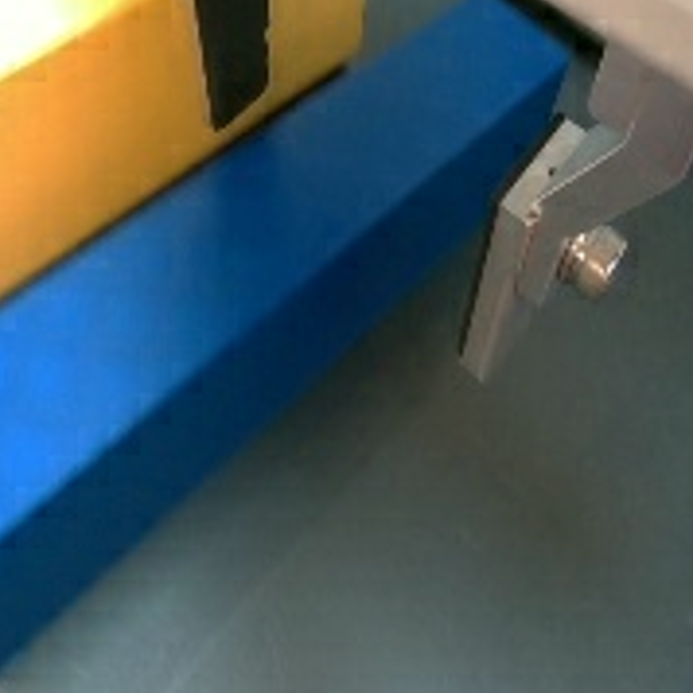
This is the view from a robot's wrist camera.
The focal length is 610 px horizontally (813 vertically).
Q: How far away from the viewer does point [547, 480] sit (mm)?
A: 167mm, roughly.
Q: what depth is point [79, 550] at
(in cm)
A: Its depth is about 12.9cm.
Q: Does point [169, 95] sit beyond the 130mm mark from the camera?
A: yes
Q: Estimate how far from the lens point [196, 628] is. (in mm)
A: The depth is 139mm.
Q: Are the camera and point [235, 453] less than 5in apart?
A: no
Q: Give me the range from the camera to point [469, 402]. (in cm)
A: Point [469, 402] sits about 17.5cm away.
